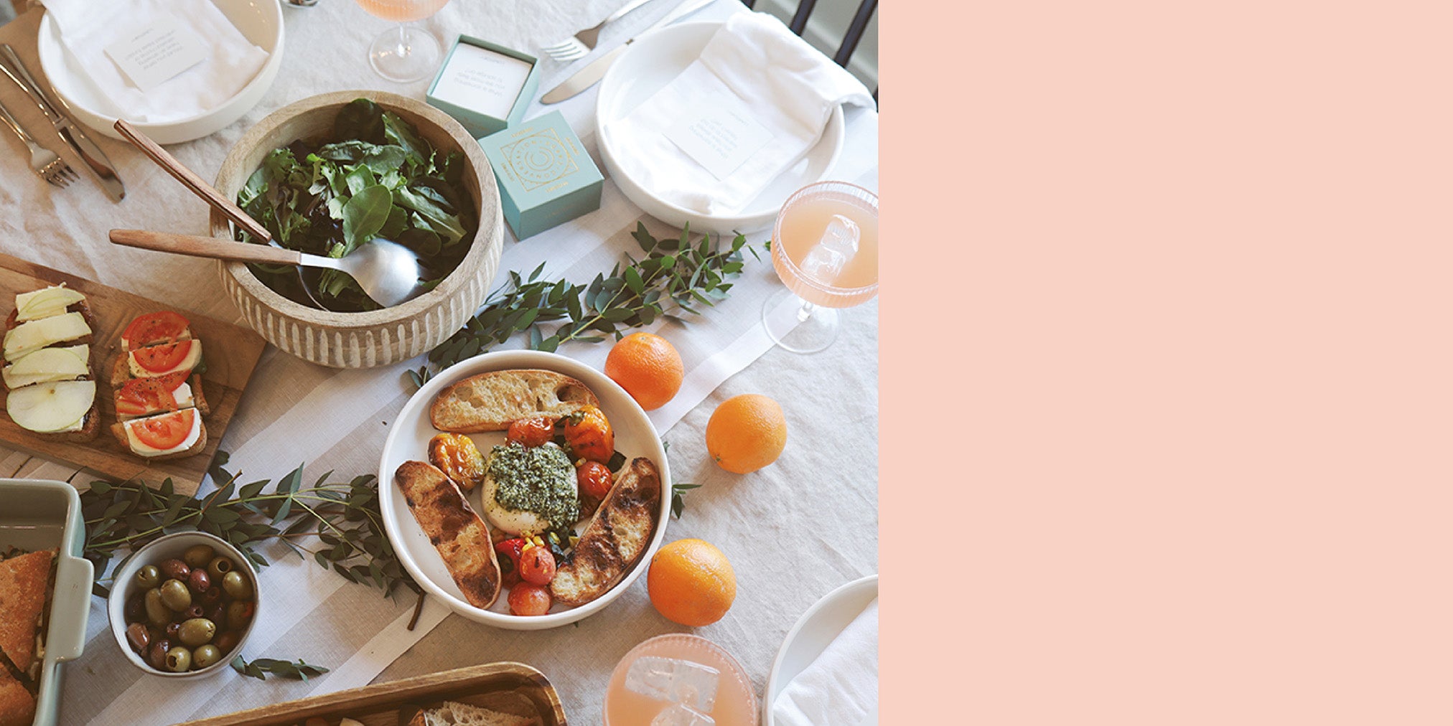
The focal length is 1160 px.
[INFO] nearest pick (the metal serving spoon seen at (360, 265), the white folded napkin seen at (749, 109)): the metal serving spoon
[INFO] the metal serving spoon seen at (360, 265) to the white shallow bowl seen at (416, 449) dist: 16 centimetres
[INFO] the coupe glass seen at (821, 263) → the fluted wooden bowl seen at (365, 326) length: 40 centimetres
[INFO] farther one between the eucalyptus sprig seen at (250, 521) and the spot at (795, 153): the spot at (795, 153)
[INFO] closer to camera (the spot at (604, 136) vs the white shallow bowl seen at (416, 449)): the white shallow bowl seen at (416, 449)
[INFO] the spot at (55, 87) or the fluted wooden bowl seen at (365, 326) in front: the fluted wooden bowl seen at (365, 326)
[INFO] depth to the coupe glass seen at (821, 263): 105 centimetres
